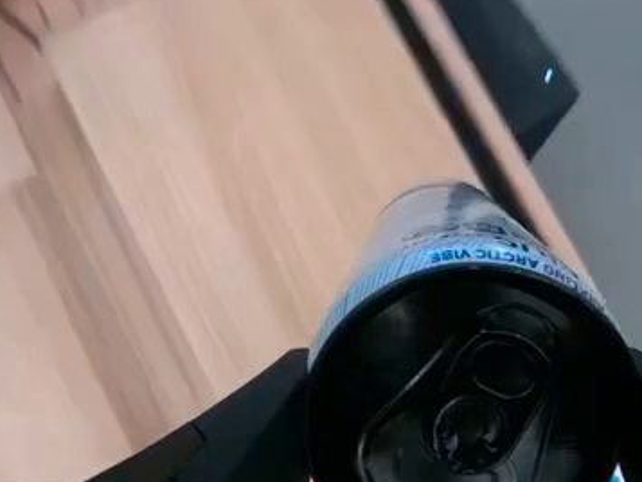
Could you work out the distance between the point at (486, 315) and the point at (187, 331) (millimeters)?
281
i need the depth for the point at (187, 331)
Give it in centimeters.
35.5
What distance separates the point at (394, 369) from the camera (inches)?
3.9
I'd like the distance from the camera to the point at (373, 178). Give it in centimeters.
35.8
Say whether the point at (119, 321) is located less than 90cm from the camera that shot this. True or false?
True
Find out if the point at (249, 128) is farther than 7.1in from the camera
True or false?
True
